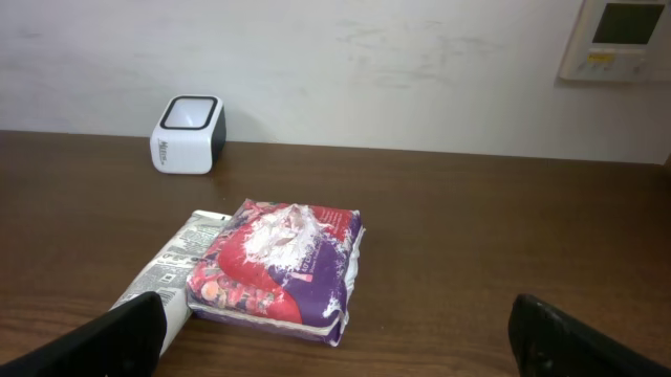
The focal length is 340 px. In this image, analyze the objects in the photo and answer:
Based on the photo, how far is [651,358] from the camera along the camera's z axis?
27.5cm

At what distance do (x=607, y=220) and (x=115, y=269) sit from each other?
0.599 metres

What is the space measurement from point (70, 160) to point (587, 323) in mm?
717

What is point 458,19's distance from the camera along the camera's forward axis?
0.523 meters

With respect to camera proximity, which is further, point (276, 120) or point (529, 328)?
point (276, 120)

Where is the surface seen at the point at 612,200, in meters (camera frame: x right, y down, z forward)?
(0.414, 0.020, 0.497)

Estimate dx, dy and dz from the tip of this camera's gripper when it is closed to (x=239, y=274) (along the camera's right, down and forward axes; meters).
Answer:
(-0.072, 0.033, 0.168)

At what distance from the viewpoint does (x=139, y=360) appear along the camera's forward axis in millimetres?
84

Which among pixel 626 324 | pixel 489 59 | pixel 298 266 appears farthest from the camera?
pixel 489 59

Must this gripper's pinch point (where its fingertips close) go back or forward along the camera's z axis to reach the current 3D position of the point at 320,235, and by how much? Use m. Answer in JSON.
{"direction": "forward", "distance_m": 0.204}

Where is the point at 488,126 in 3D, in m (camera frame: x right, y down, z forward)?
(0.277, -0.109, 0.603)

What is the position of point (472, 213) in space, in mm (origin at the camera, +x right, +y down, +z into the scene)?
(187, 35, 454)

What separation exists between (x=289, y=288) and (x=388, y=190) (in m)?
0.281

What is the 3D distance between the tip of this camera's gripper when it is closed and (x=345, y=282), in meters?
0.183

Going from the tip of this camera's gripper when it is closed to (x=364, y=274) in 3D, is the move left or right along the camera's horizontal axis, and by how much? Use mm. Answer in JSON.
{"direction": "right", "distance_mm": 33}

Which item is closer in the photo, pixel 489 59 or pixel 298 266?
pixel 298 266

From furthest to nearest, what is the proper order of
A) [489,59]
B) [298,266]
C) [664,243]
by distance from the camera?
[489,59], [664,243], [298,266]

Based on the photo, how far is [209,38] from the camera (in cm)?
55.5

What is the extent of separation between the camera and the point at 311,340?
0.910ft

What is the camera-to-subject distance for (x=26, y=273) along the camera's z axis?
13.01 inches

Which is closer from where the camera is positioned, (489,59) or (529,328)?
(529,328)

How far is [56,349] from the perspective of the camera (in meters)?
0.064

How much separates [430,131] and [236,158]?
1.133 ft

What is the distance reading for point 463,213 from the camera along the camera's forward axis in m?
0.453

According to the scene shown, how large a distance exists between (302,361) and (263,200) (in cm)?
24.5

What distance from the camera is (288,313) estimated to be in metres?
0.247

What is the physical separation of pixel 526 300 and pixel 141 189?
1.663 feet
